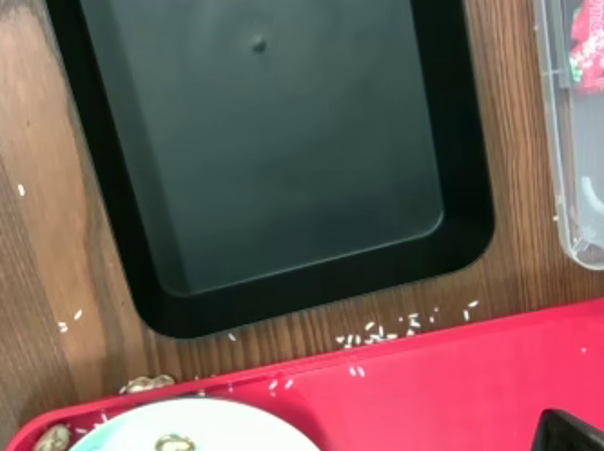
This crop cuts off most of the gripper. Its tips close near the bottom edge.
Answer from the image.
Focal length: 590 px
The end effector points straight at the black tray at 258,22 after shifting 0.4 cm to the right and 3.6 cm up.
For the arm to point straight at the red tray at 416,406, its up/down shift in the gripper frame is 18.2 cm down.
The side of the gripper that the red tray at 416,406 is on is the right.
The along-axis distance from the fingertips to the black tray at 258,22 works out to 25.4 cm.
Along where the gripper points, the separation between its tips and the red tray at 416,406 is 20.6 cm.
